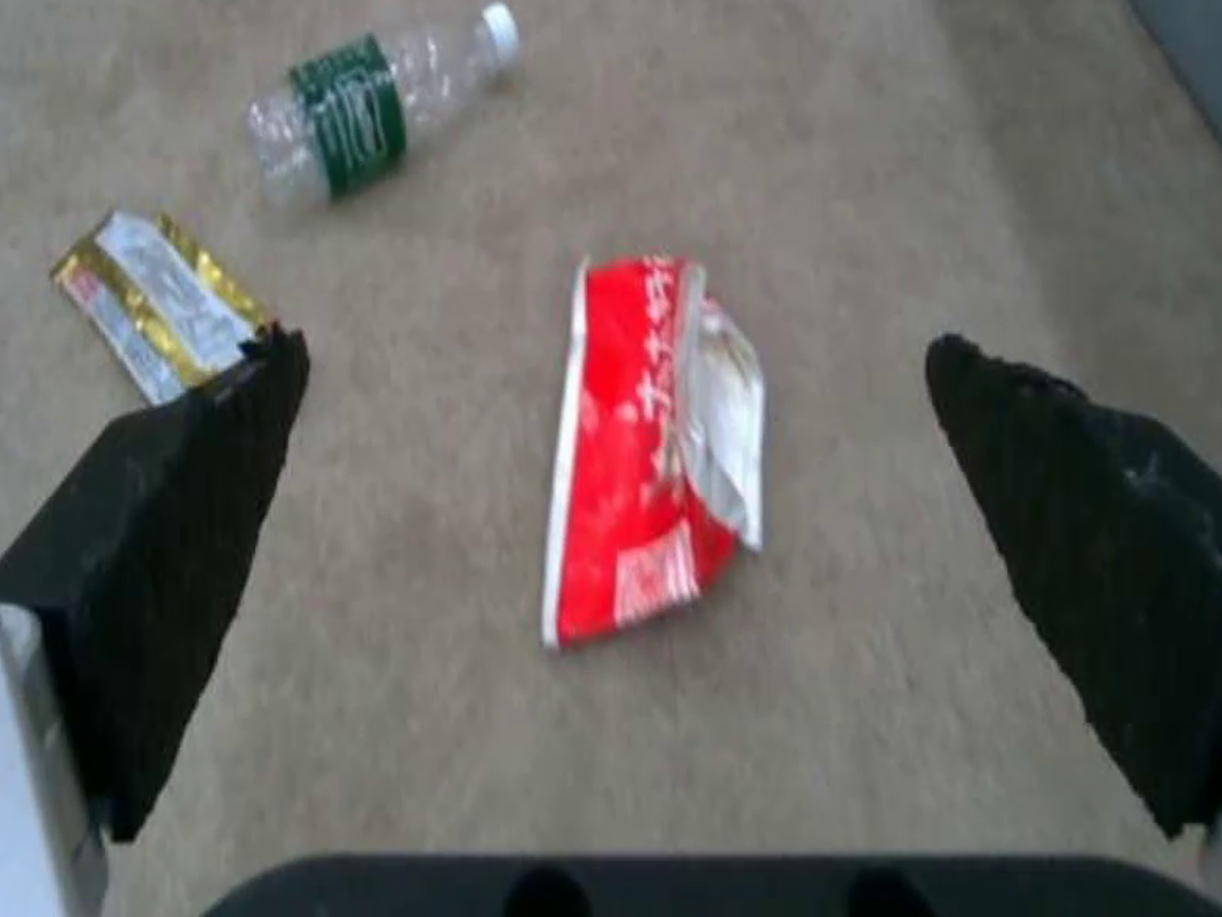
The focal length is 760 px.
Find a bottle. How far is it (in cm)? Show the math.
Pixel: (334, 129)
Edges: (258, 158), (518, 45)
Apparent size = sqrt((518 - 258)^2 + (158 - 45)^2) = 283 px
Actual size ≈ 17.5 cm
Distance = focal length * actual size / apparent size = 760 * 17.5 / 283 = 47.0 cm
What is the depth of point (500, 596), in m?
0.341
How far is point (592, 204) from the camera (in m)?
0.461
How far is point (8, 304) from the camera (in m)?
0.473
